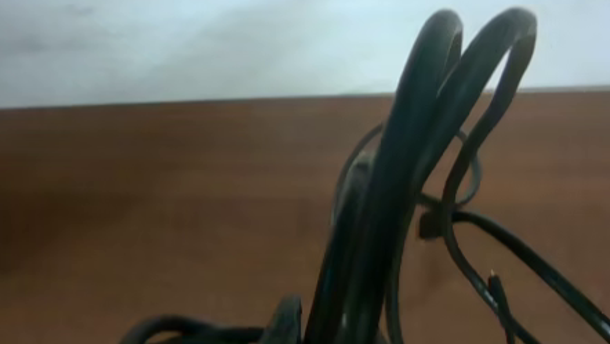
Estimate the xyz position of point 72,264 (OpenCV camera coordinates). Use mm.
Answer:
(-285, 113, 569)

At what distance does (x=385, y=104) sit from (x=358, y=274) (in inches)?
19.71

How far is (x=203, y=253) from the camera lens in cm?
52.5

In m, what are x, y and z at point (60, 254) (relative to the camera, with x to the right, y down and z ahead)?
(-0.306, 0.104, 0.582)

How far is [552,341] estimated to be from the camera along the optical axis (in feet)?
1.248

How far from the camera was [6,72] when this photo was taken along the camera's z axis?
67.5 centimetres

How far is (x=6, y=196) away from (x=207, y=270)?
358 mm

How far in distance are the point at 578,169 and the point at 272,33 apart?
36.2 cm

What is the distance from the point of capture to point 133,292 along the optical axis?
526 millimetres

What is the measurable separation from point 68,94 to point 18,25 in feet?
0.455

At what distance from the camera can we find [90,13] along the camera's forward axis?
53.4 centimetres

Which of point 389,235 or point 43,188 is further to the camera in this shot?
point 43,188

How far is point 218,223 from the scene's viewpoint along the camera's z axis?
1.770ft

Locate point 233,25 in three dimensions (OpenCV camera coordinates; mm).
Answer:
(-80, -166, 509)

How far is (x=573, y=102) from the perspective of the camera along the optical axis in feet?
1.589

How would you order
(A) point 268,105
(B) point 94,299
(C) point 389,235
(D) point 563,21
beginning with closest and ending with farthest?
(C) point 389,235 < (D) point 563,21 < (B) point 94,299 < (A) point 268,105

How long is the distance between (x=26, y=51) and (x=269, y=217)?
41.0 cm

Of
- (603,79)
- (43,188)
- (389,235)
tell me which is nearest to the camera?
(389,235)

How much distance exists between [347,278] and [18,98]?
31.98 inches

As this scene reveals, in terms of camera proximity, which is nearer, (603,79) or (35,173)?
(603,79)

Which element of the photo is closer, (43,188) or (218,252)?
(218,252)

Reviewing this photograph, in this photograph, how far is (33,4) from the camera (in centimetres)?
53.8

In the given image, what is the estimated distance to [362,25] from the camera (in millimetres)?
474
